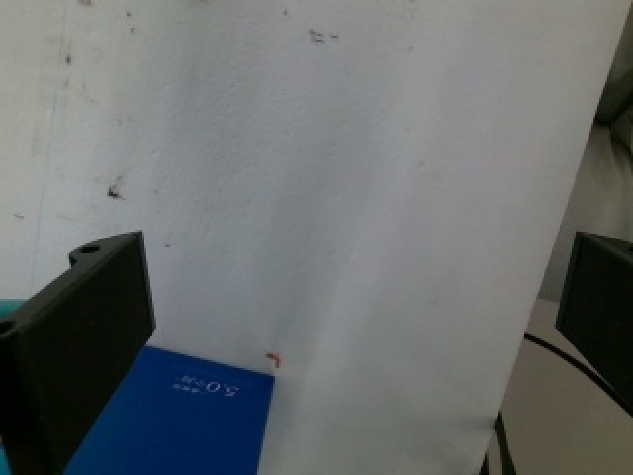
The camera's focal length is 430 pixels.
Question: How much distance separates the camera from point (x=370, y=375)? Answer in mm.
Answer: 267 millimeters

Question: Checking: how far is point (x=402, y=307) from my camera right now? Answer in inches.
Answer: 10.2 inches

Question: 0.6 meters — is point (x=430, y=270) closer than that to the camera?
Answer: yes

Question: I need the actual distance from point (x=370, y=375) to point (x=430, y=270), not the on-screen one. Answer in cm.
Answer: 7.5 centimeters

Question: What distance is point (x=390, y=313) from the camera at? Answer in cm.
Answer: 26.1 centimeters

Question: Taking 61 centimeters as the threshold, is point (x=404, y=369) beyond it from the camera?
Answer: no

